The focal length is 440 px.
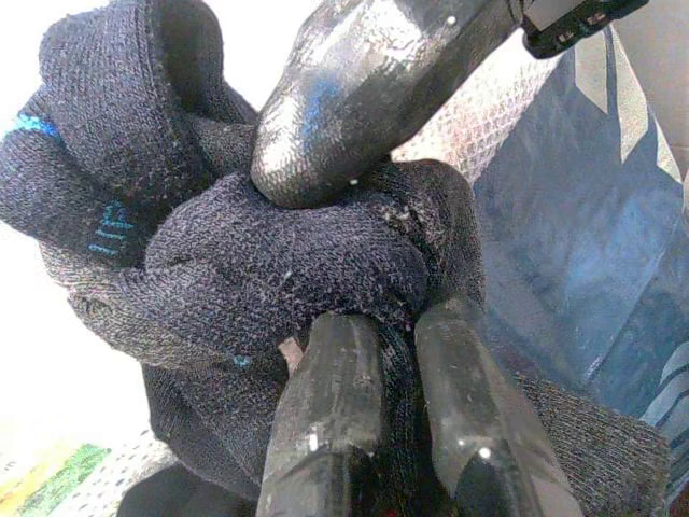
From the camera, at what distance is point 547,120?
282 millimetres

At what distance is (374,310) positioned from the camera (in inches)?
3.20

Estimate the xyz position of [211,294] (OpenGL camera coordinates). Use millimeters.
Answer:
(-24, -7, -77)

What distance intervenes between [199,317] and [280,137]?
35 mm

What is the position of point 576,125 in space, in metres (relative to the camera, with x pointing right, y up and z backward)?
(0.160, 0.091, -0.304)

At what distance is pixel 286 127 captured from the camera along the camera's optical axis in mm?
76

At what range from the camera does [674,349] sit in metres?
0.383

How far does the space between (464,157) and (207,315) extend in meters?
0.188

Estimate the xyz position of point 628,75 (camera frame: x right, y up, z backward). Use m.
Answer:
(0.214, 0.137, -0.332)

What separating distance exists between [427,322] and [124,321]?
56mm

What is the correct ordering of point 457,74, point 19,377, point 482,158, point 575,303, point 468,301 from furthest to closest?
point 575,303 → point 482,158 → point 19,377 → point 468,301 → point 457,74

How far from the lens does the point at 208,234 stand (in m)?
0.076

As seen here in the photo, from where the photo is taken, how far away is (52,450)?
0.170 m

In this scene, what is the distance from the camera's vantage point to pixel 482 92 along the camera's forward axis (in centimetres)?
22.7

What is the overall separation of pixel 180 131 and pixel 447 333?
0.061 m

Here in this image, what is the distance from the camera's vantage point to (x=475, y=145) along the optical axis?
9.22 inches

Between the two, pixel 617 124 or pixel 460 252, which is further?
pixel 617 124

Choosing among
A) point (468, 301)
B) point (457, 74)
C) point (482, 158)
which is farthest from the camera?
point (482, 158)

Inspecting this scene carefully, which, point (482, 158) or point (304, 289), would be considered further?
point (482, 158)

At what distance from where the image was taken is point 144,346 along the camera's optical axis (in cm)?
8.2

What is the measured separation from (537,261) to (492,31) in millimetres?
252

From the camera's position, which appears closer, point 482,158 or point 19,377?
point 19,377

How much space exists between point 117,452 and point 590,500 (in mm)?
184
